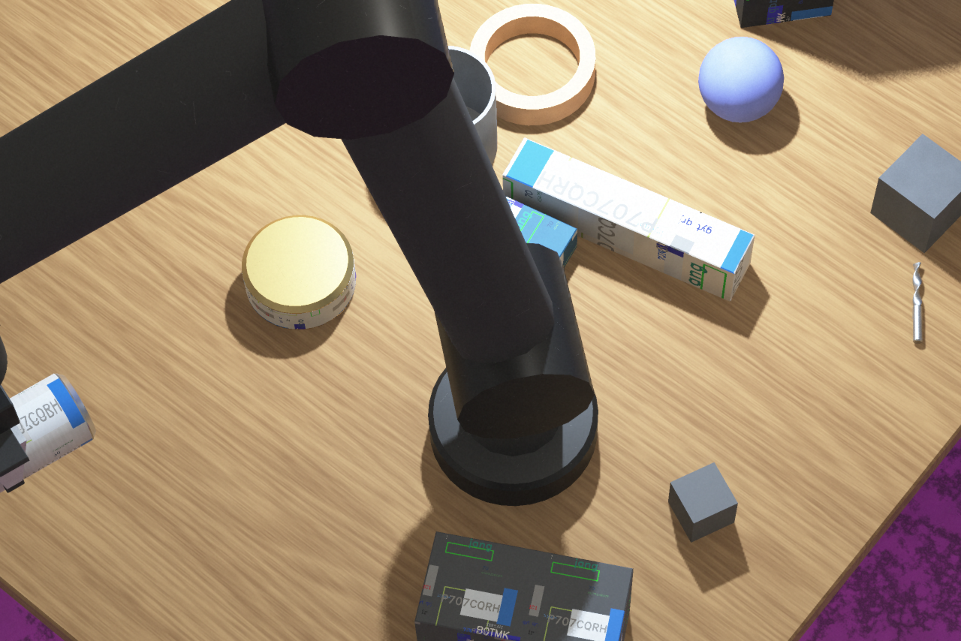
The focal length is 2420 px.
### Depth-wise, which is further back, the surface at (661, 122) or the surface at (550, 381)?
the surface at (661, 122)

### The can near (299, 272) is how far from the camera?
6.0 feet

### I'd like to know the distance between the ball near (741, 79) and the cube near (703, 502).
1.1 feet

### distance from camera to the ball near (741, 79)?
6.1 feet

